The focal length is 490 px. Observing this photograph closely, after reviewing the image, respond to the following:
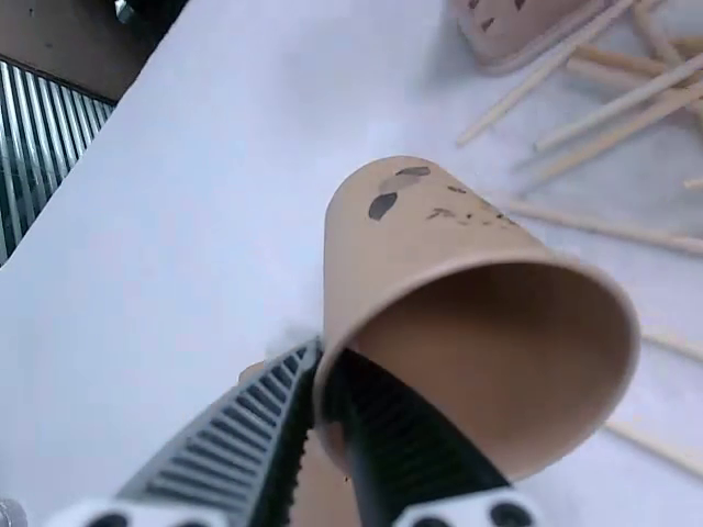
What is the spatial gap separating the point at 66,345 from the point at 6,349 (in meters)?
0.123

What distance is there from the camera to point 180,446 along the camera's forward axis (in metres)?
0.091

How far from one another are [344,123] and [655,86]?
0.160 m

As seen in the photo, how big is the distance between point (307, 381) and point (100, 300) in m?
0.367

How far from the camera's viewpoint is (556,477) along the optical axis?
20.4 cm

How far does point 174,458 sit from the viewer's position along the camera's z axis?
0.289 ft

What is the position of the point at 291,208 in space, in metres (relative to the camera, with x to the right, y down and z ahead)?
(-0.038, -0.036, 0.312)

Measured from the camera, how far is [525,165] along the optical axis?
0.230m

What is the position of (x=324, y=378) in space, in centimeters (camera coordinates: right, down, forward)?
(-0.7, 2.7, 12.0)

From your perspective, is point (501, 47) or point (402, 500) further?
point (501, 47)

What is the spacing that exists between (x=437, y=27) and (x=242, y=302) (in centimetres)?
20.1

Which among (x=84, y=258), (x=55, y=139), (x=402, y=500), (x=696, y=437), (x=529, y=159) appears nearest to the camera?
(x=402, y=500)

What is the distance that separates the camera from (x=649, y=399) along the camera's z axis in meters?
0.190

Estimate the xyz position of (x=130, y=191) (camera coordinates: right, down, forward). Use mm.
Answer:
(-188, -62, 422)

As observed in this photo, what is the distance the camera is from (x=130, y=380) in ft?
1.251

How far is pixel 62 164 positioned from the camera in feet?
2.717

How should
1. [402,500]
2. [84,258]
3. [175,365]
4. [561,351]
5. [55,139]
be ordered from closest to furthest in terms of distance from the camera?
[402,500] → [561,351] → [175,365] → [84,258] → [55,139]

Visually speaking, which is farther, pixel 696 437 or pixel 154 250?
pixel 154 250

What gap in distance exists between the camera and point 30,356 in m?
0.479

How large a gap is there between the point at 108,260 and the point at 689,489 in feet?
1.383

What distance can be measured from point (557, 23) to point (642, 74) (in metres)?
0.047

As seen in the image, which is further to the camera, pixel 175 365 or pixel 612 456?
pixel 175 365

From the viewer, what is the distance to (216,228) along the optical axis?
1.150 feet
